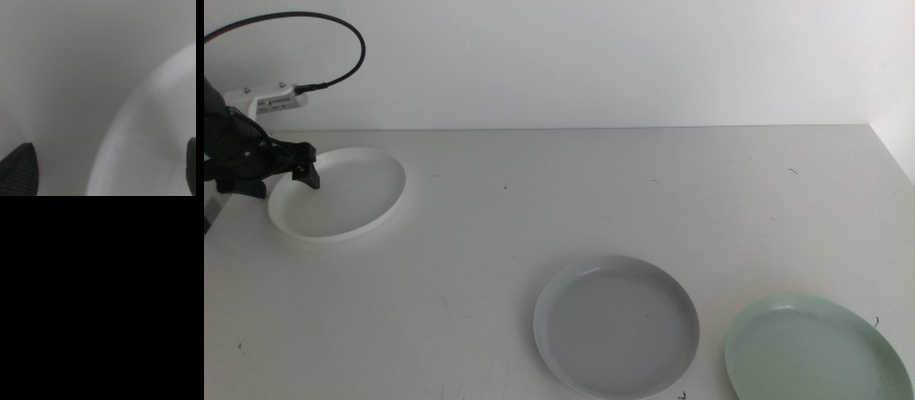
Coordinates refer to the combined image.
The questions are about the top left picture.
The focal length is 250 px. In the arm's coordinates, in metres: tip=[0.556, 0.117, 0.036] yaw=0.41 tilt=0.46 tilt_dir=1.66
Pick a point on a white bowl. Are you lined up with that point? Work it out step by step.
White bowl: at (192, 120)
Spot straight below the gripper: (107, 156)
Gap right in the image ≈ 0.053 m
Gap up in the image ≈ 0.019 m
Image right, in the arm's axes = (cos(yaw), sin(yaw)) = (cos(0.41), sin(0.41)) = (0.917, 0.399)
Image up, in the arm's axes = (-sin(yaw), cos(yaw)) = (-0.399, 0.917)
Move = gap right × image right + gap up × image up = 0.053 × (0.917, 0.399) + 0.019 × (-0.399, 0.917) = (0.041, 0.039) m
New position = tip + move = (0.556, 0.117) + (0.041, 0.039) = (0.597, 0.156) m
Length of the move = √(0.041² + 0.039²) = 0.057 m
Lined up (within 0.02 m)? 0.057 ≥ 0.02, so no
